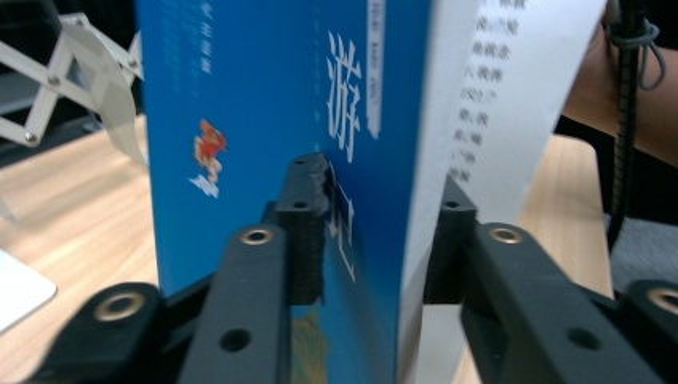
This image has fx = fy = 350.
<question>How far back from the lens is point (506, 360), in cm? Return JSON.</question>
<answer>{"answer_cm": 6.1}</answer>
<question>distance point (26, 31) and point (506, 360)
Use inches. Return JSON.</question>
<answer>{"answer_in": 86.2}</answer>
